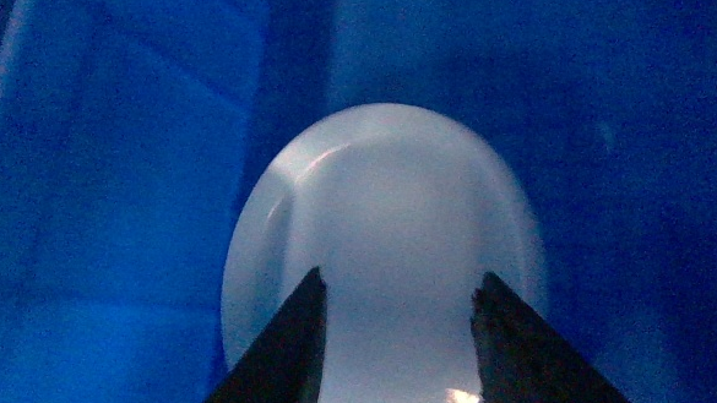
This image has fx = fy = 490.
Euclidean distance to the tray from fingertips:
18.1cm
